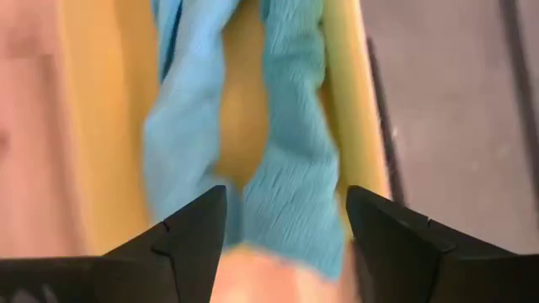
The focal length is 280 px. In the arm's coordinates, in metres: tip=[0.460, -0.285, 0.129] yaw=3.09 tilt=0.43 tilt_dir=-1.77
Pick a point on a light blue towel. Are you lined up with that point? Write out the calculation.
Light blue towel: at (285, 220)
Going straight down, the gripper lands at: (281, 187)
Offset right in the image ≈ 0.002 m
Offset up in the image ≈ -0.018 m
Image right, in the arm's axes = (cos(yaw), sin(yaw)) = (cos(3.09), sin(3.09)) = (-0.999, 0.052)
Image up, in the arm's axes = (-sin(yaw), cos(yaw)) = (-0.052, -0.999)
Move = offset right * image right + offset up * image up = 0.002 * (-0.999, 0.052) + (-0.018) * (-0.052, -0.999) = (-0.001, 0.018) m
Target = tip + move = (0.460, -0.285) + (-0.001, 0.018) = (0.459, -0.267) m
Distance to move = sqrt((-0.001)^2 + 0.018^2) = 0.018 m
Lined up (within 0.02 m)? 0.018 < 0.02, so yes
